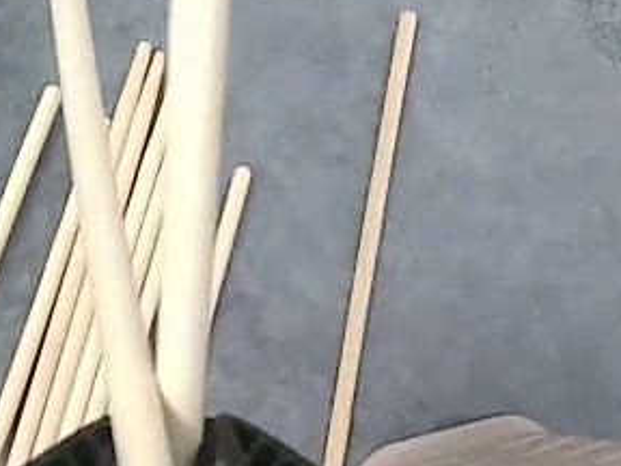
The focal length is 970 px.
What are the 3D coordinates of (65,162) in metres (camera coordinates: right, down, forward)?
(-0.074, -0.021, 0.291)

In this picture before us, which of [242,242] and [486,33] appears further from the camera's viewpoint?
[486,33]

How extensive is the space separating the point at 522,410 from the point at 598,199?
3.03 inches

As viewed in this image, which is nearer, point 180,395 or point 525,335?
point 180,395

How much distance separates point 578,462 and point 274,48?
0.16 metres

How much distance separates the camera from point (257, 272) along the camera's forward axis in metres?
0.30

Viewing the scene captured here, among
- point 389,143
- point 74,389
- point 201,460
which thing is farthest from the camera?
point 389,143

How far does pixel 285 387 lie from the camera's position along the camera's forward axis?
0.985ft

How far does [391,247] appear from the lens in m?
0.32

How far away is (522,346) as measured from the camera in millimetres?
323

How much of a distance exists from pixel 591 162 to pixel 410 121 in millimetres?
66

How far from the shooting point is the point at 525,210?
1.083 feet

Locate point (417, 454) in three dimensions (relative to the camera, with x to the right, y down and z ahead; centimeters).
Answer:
(3.3, 6.8, 30.0)

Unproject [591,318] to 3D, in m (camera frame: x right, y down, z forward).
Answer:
(0.094, 0.029, 0.331)

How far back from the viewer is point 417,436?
30.8 cm

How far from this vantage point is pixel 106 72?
29.8cm

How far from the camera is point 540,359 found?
32.5 centimetres

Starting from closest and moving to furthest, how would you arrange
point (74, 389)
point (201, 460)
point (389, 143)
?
point (201, 460) → point (74, 389) → point (389, 143)

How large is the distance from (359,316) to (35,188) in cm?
10.8

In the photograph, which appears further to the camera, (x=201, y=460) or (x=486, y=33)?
(x=486, y=33)

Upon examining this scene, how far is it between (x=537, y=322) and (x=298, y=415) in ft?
0.29

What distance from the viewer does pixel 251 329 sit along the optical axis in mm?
300

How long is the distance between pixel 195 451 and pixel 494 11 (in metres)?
0.24
